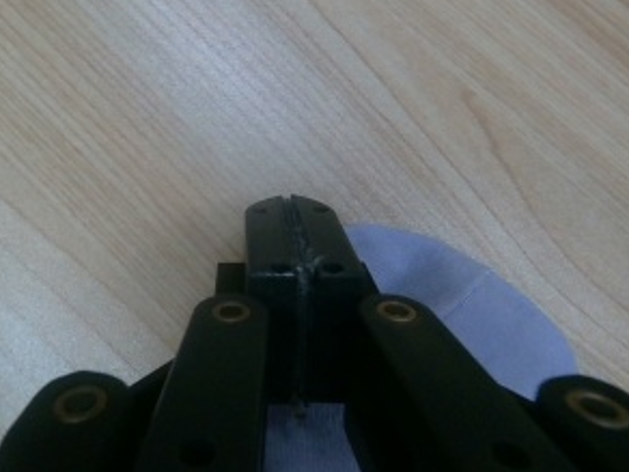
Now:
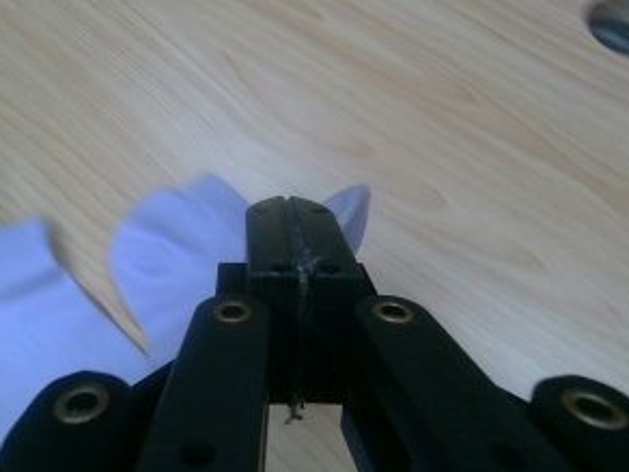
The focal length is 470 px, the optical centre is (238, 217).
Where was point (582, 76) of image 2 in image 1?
out of view
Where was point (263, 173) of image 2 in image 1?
hidden
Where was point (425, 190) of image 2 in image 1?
out of view
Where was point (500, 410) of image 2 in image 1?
on the gripper
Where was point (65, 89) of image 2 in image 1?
[115, 148]
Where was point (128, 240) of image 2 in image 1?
out of view
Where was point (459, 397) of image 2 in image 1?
on the gripper
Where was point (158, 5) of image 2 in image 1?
out of view
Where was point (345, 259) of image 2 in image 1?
on the gripper
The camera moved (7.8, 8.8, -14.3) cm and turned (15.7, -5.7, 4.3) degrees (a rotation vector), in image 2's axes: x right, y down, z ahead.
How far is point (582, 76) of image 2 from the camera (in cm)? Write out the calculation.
In image 1: out of view, so can't triangulate
Depth by eye ≈ 25.2 cm
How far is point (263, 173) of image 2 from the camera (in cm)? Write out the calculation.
In image 1: hidden, so can't triangulate
Depth by eye ≈ 23.3 cm
